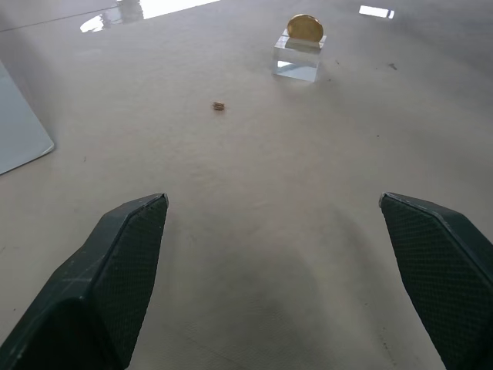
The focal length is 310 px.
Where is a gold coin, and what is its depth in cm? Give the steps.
Position in the image: (303, 27)
Endpoints: (288, 24), (323, 30)
Apparent size = sqrt((323 - 288)^2 + (30 - 24)^2) = 36 px
Actual size: about 2.3 cm
Depth = focal length * actual size / apparent size = 310 * 2.3 / 36 = 19.8 cm
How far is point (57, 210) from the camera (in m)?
0.124
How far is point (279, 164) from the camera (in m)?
0.148
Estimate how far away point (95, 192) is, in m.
0.132
